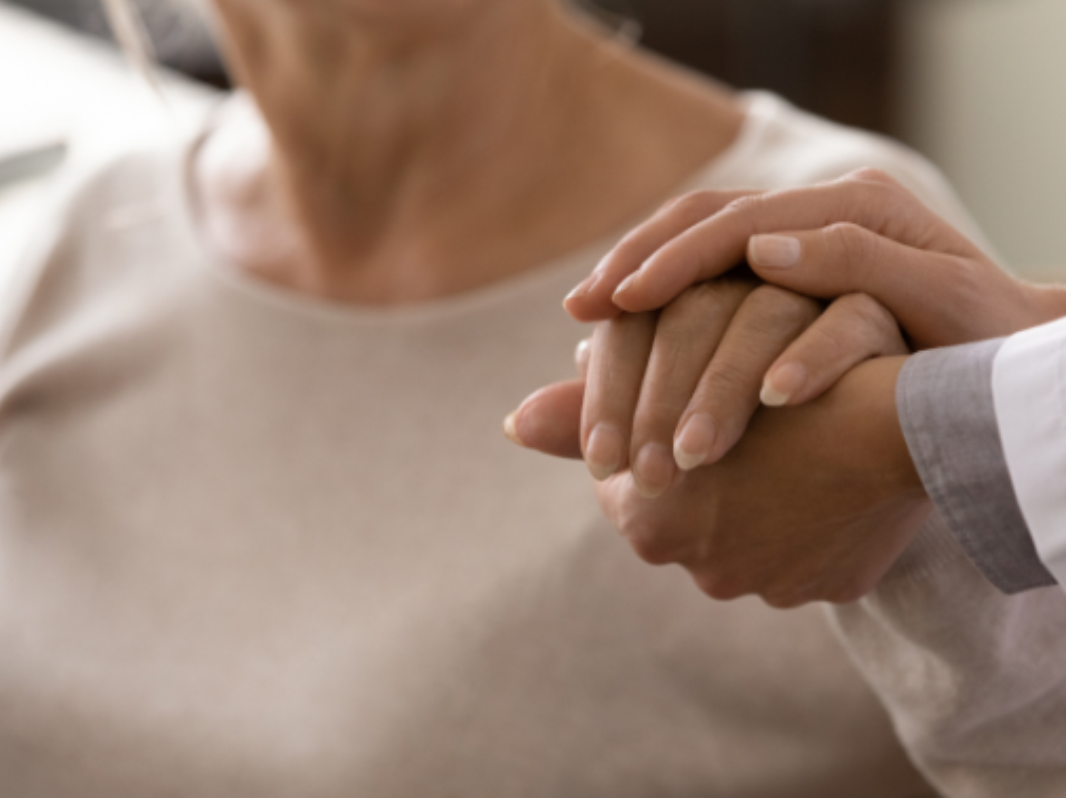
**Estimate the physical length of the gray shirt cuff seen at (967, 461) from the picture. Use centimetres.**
About 9.1 cm

